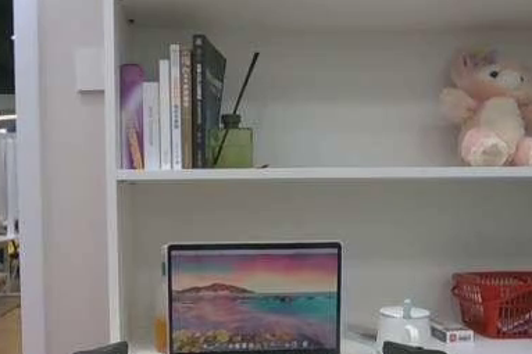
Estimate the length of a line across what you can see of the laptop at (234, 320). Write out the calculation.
Actual size ≈ 30.0 cm
Endpoints: (168, 320), (341, 320)
Size in the image = 341 − 168 = 173 px
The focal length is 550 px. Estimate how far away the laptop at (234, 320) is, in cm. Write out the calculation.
Distance from the camera = focal length × actual size ÷ size in the image = 550 × 30.0 ÷ 173 = 95.4 cm
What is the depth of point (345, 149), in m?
1.250
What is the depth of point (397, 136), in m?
1.253
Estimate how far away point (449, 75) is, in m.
1.247
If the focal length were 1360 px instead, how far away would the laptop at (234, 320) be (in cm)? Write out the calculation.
Distance from the camera = focal length × actual size ÷ size in the image = 1360 × 30.0 ÷ 173 = 235.8 cm
